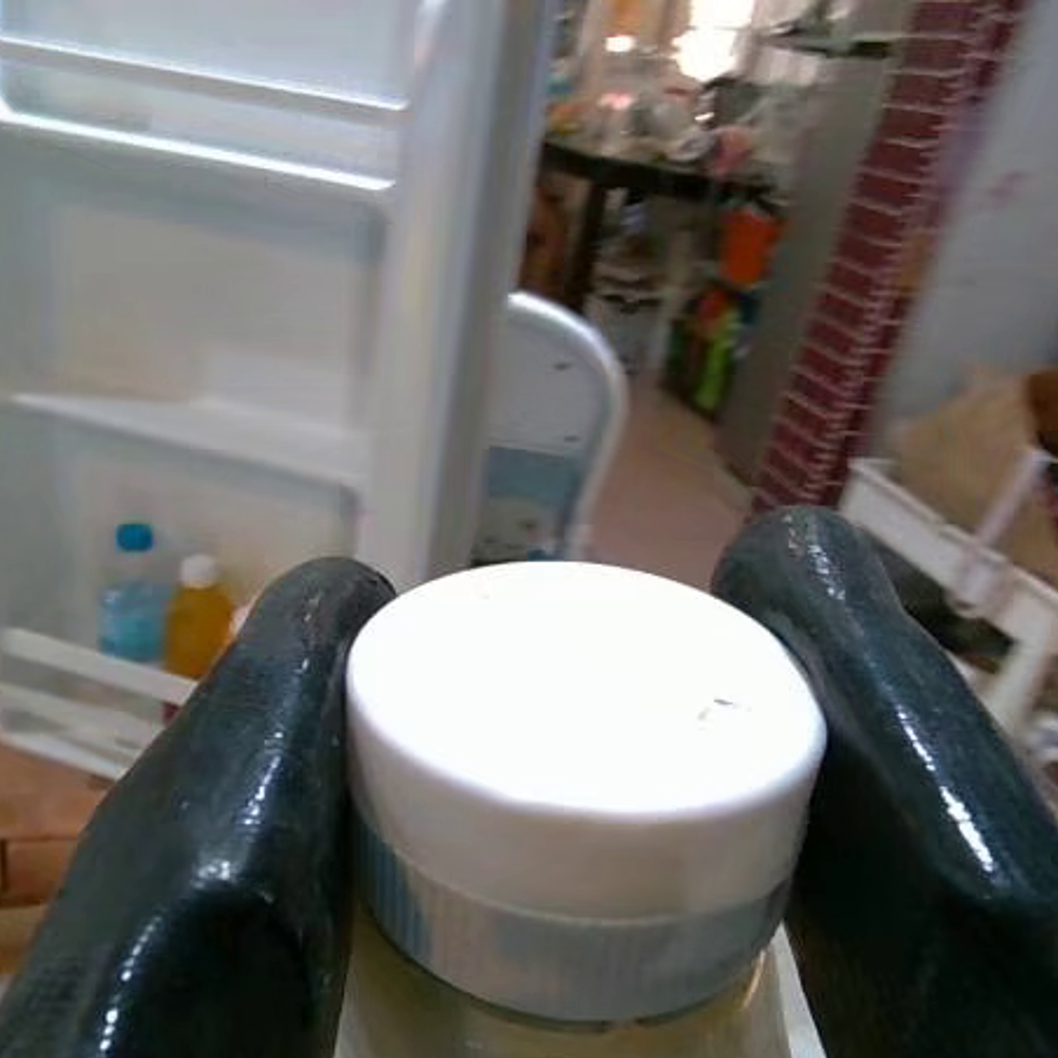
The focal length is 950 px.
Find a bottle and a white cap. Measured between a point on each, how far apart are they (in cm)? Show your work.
Bottle: at (132, 598), depth ≈ 80.4 cm
White cap: at (586, 747), depth ≈ 6.4 cm
Offset across the image ≈ 31.0 cm
Depth offset = 80.4 - 6.4 = 74.0 cm
Total distance = √(offset across the image² + depth offset²) = √(31.0² + 74.0²) = 80.2 cm
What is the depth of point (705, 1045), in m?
0.074
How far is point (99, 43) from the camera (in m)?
0.639
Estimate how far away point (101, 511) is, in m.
0.816
